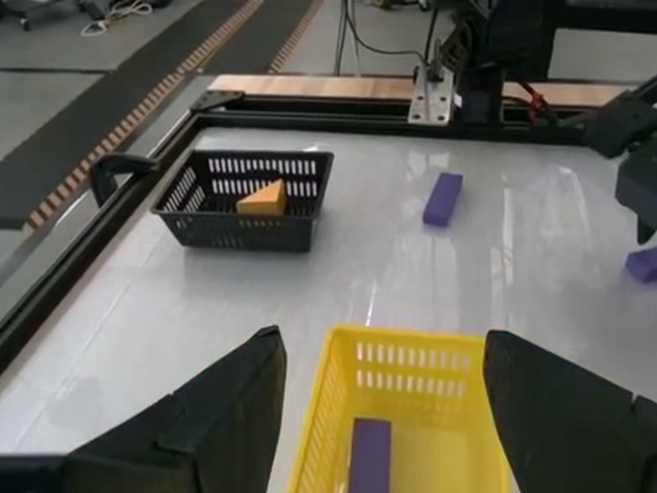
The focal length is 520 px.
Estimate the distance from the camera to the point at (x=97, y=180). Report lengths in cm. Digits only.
63.6
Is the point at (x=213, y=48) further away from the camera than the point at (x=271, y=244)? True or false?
True.
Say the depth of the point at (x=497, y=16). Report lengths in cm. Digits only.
53.2
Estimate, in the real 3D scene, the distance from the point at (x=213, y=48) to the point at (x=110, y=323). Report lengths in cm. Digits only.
365.6
